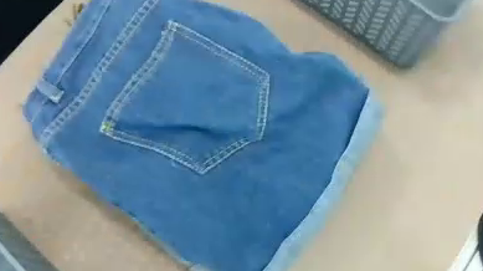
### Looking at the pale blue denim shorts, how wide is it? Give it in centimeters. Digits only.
21.3

